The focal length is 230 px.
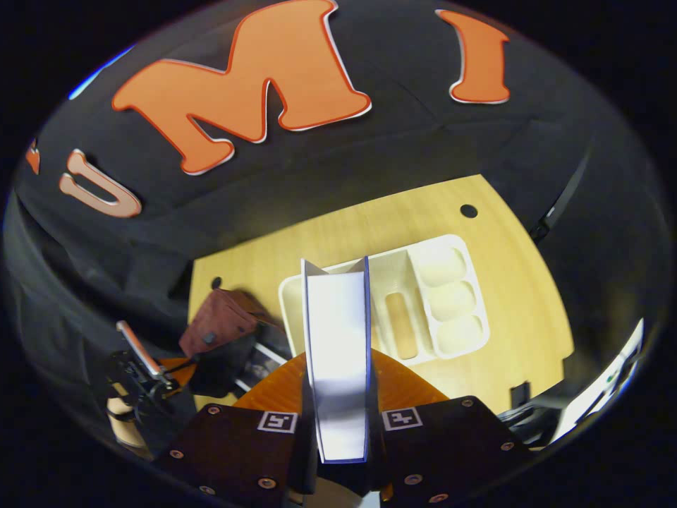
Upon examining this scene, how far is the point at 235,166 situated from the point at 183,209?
0.691 ft

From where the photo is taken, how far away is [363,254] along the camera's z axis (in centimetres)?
60.7

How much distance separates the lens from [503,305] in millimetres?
427

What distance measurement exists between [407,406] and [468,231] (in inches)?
23.76

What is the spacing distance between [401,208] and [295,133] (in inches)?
16.45

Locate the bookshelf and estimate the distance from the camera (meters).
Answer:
(443, 303), 0.339 meters

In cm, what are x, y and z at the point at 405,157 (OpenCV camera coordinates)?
(15.0, -24.5, 45.0)

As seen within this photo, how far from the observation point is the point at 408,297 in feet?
1.635

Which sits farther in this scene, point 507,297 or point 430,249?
point 507,297

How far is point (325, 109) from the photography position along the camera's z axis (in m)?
0.287

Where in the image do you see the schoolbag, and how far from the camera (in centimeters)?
(216, 325), 49.7 centimeters

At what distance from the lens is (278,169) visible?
41.2 centimetres

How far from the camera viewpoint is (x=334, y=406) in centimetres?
9.3

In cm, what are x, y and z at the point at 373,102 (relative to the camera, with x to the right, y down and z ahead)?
(5.9, -27.9, 28.5)

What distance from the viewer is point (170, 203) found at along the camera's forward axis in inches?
16.08

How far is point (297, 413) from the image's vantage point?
0.222ft

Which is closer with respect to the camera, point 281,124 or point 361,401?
point 361,401

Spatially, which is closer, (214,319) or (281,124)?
(281,124)

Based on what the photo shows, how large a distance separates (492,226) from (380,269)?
396 mm
